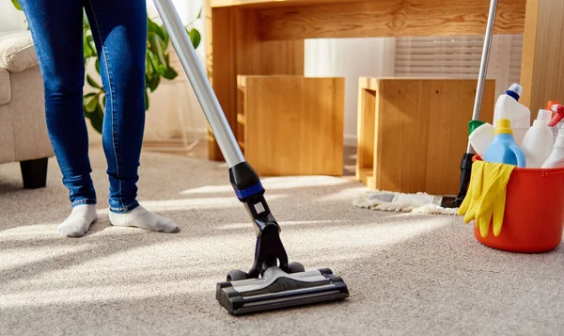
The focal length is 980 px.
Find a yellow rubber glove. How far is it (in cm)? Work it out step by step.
Position in the image: (487, 196)
Opposite edges: (481, 235), (493, 163)
Span in pixels = √((493 − 481)² + (235 − 163)²) = 73 px
True span ≈ 17.6 cm
Distance = focal length × true span ÷ span in pixels = 980 × 17.6 ÷ 73 = 236.3 cm
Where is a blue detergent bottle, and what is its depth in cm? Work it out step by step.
Position in the image: (505, 146)
Opposite edges: (498, 120), (509, 164)
Span in pixels = √((509 − 498)² + (164 − 120)²) = 45 px
True span ≈ 11.1 cm
Distance = focal length × true span ÷ span in pixels = 980 × 11.1 ÷ 45 = 241.7 cm
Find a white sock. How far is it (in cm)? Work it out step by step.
Position in the image: (144, 220)
Opposite edges: (109, 215), (180, 228)
Span in pixels = √((180 − 109)² + (228 − 215)²) = 72 px
True span ≈ 18.8 cm
Distance = focal length × true span ÷ span in pixels = 980 × 18.8 ÷ 72 = 255.9 cm
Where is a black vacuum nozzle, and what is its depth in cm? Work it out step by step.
Position in the image: (280, 291)
Opposite edges: (216, 296), (345, 284)
Span in pixels = √((345 − 216)² + (296 − 284)²) = 130 px
True span ≈ 26.6 cm
Distance = focal length × true span ÷ span in pixels = 980 × 26.6 ÷ 130 = 200.5 cm
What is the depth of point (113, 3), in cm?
241.2
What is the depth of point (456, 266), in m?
2.270
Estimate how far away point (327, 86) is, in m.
3.416
